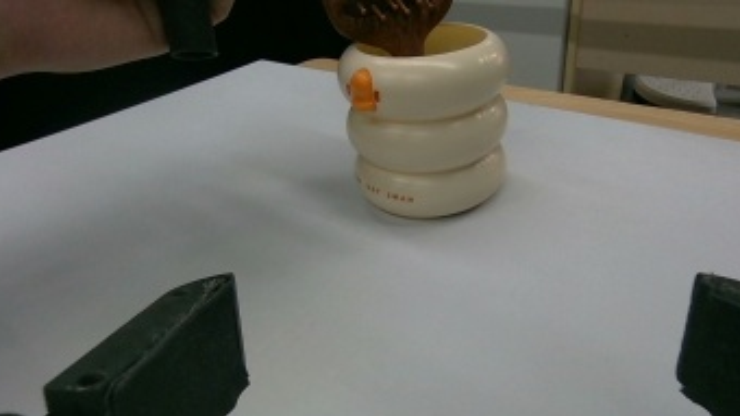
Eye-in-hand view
1. What would you say the width of the cream holder near x=429, y=107 is, in metres? Format: JSON
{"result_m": 0.097}
2. Tell me the distance from the viewpoint to the brown wooden hairbrush near x=390, y=25. In metres, please. Format: JSON
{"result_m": 0.271}
